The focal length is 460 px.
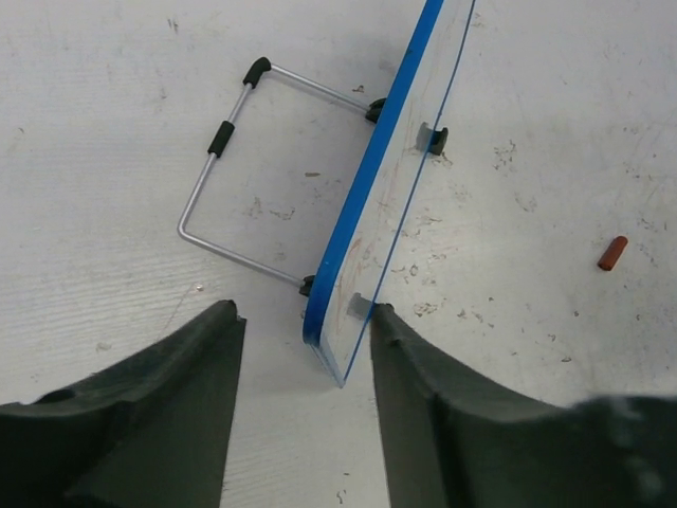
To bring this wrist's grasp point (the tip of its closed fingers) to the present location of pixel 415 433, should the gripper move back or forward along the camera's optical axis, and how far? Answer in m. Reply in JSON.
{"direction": "back", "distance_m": 0.073}

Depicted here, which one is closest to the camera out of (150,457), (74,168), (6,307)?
(150,457)

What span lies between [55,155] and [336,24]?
0.823 ft

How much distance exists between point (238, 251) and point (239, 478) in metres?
0.15

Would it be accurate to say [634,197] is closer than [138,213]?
No

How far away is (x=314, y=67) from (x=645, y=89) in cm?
39.4

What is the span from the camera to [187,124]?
333 millimetres

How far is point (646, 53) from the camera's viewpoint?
0.54 metres

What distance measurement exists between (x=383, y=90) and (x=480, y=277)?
0.18 m

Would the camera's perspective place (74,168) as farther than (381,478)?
No

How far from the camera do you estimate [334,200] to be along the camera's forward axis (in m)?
0.36

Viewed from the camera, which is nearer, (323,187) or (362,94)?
(323,187)

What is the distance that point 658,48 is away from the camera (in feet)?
1.81

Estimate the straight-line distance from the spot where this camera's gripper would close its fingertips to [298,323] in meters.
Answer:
0.19

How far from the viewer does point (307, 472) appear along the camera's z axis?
0.31m

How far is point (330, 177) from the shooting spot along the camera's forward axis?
14.40 inches

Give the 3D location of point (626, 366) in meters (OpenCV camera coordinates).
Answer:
(0.269, 0.105, 0.435)

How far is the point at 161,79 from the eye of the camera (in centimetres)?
33.2

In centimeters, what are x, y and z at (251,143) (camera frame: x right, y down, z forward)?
(-6.7, -8.4, 34.8)

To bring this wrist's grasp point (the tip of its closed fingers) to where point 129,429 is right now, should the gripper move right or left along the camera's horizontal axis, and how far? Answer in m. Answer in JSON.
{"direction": "left", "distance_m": 0.018}

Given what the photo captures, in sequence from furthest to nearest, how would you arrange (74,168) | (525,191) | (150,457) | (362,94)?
(525,191), (362,94), (74,168), (150,457)

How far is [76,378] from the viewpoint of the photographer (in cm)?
27.5

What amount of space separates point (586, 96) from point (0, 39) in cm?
52.6

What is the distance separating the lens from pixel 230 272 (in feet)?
1.06

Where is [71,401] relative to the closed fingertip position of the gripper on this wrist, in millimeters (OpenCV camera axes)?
(-29, 4, -82)

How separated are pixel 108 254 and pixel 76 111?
4.05 inches

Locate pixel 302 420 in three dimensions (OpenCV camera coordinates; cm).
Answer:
(-2.6, 11.7, 32.0)
